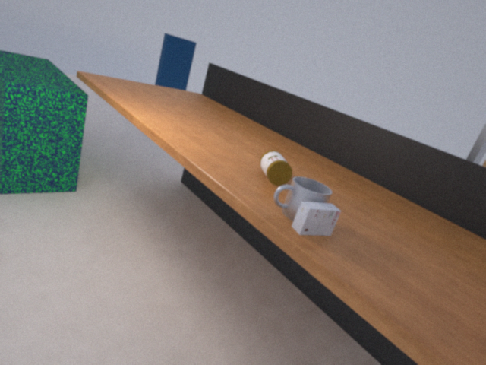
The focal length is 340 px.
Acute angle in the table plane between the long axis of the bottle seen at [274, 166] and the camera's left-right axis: 80 deg
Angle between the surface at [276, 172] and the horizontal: 90 deg
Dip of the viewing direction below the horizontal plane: 20 deg
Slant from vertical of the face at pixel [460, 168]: 0 deg
